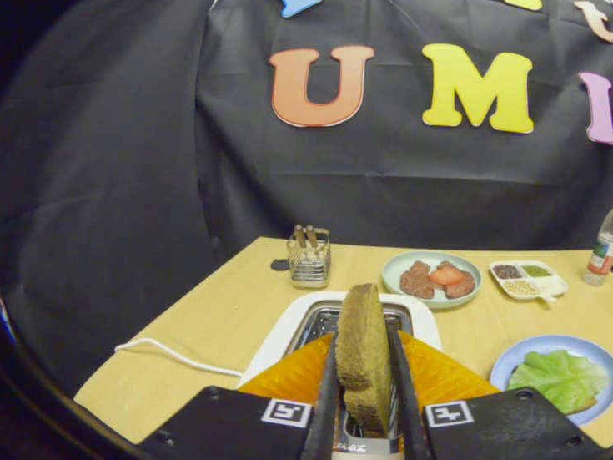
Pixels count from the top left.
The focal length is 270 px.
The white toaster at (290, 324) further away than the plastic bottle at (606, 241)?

No

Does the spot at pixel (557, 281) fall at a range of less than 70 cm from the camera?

Yes

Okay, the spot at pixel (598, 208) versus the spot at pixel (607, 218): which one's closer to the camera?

It's the spot at pixel (607, 218).

